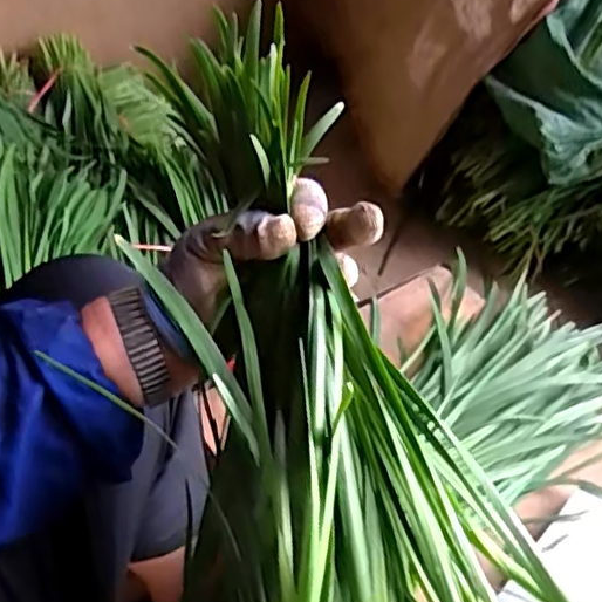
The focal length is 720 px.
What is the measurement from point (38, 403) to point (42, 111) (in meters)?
0.884

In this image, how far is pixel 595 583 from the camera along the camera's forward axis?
59.4 centimetres

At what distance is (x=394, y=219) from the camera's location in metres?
1.289

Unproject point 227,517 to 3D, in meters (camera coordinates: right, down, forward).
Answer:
(-0.042, 0.119, 0.392)

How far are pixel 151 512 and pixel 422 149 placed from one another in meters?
0.836

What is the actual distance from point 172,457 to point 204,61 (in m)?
0.306

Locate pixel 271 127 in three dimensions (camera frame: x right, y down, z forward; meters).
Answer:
(-0.018, -0.094, 0.388)

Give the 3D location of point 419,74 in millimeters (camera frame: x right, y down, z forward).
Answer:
(182, -359, 1168)

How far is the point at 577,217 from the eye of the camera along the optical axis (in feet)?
3.740

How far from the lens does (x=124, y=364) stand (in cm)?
41.3

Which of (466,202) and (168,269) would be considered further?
(466,202)

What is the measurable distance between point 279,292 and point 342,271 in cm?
3.9

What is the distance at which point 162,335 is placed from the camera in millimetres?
426

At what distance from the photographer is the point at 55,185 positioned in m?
0.929

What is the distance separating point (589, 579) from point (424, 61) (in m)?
0.817

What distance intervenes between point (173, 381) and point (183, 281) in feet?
0.213

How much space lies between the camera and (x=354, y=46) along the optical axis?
1364 millimetres

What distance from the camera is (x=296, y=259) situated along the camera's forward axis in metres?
0.397

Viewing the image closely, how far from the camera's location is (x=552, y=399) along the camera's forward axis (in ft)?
2.322
